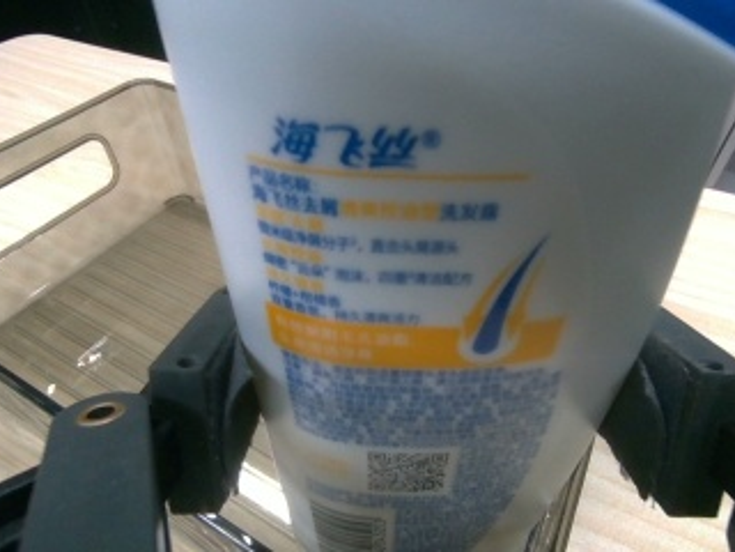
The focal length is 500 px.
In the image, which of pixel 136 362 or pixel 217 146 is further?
pixel 136 362

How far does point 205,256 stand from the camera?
0.917 ft

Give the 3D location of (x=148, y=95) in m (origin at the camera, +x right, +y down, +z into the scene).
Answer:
(-0.117, -0.097, 0.268)

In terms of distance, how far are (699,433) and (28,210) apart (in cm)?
36.3

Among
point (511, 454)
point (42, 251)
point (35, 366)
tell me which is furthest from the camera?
point (42, 251)

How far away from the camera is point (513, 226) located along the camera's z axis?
43mm

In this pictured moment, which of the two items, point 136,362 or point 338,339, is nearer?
point 338,339

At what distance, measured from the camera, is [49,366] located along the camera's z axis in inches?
9.09

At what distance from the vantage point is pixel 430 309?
0.154ft

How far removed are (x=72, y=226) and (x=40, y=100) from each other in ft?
0.786

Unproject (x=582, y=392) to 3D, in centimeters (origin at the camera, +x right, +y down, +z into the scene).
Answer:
(2.7, 1.4, 6.1)

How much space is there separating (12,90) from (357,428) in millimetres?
522

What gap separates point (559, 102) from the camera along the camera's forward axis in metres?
0.039

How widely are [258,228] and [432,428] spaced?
1.20 inches

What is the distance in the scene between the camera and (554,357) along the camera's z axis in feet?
0.178

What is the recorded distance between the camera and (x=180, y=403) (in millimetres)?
66

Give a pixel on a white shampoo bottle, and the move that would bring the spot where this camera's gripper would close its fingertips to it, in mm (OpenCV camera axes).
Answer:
[412,242], offset (-7, -9, -69)

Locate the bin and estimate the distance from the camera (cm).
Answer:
[63,277], 26.8 cm

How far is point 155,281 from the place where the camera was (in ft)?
0.875
